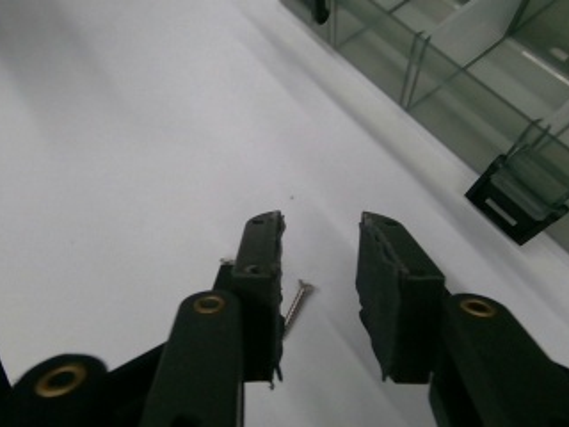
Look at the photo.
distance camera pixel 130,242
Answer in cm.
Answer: Roughly 16.4 cm from the viewpoint.
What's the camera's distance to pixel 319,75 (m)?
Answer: About 0.184 m from the camera.
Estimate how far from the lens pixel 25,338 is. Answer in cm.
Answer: I'd estimate 15.4 cm.
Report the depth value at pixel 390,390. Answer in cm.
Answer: 13.1 cm or so.
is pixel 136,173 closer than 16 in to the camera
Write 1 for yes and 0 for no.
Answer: 1
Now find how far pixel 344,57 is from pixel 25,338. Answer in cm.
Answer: They're about 18.5 cm apart.
